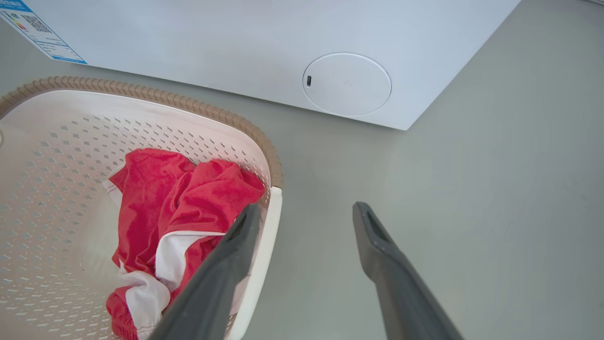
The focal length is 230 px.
The depth of the round cover is 28.3 centimeters.
To fit around the round cover, the fingers should spread 10.6 centimeters.
